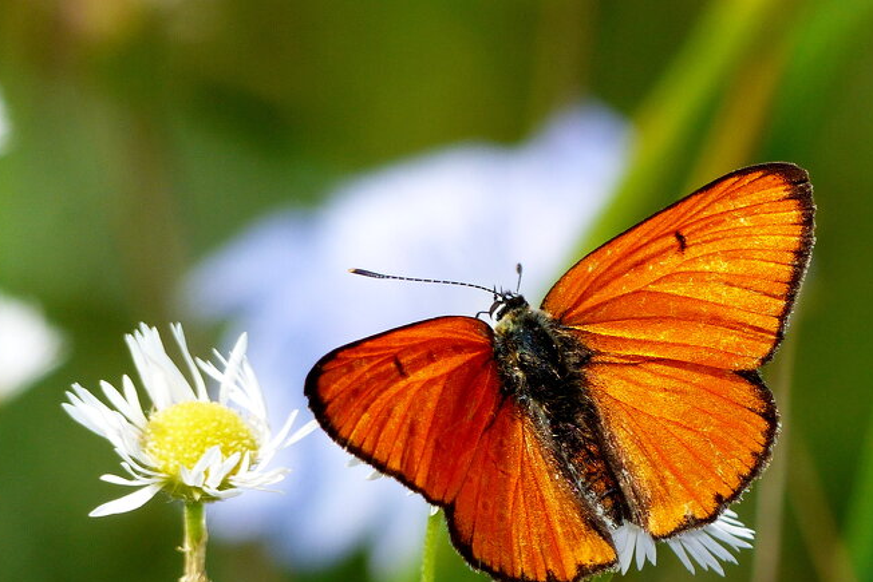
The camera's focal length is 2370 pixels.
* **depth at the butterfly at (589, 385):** 6.5 in
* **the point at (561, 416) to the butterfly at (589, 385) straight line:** 0.2 in
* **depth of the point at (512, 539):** 5.7 in
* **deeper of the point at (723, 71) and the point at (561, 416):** The point at (723, 71)
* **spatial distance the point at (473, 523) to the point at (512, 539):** 0.1 in
